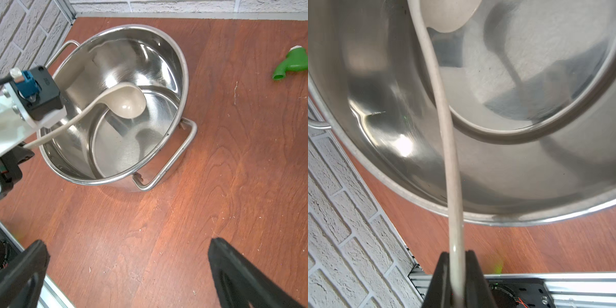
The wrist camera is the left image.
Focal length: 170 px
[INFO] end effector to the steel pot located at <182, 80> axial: 210 millimetres
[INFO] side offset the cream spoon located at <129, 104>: left by 4 millimetres
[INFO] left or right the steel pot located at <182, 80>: right
